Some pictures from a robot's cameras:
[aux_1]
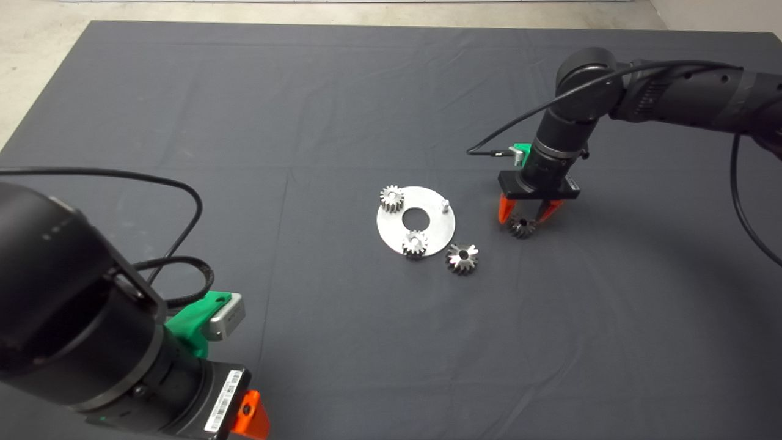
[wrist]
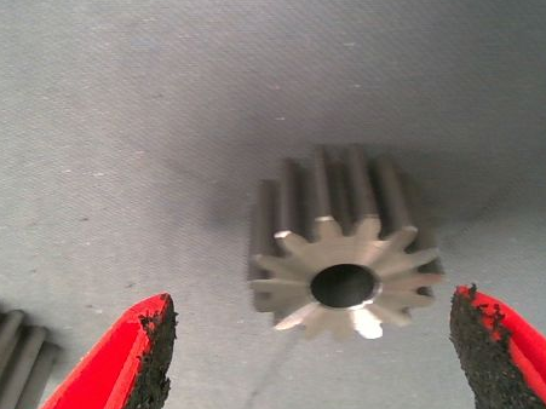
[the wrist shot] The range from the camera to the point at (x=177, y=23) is 9 cm.
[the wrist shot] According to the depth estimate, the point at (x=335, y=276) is 11 cm from the camera.
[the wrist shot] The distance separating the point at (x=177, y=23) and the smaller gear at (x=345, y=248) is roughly 5 cm.
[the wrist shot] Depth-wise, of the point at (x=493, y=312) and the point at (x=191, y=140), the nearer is the point at (x=493, y=312).
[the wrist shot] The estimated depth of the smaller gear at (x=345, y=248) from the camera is 9 cm.
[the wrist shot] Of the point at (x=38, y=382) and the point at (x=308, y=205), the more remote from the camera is the point at (x=38, y=382).
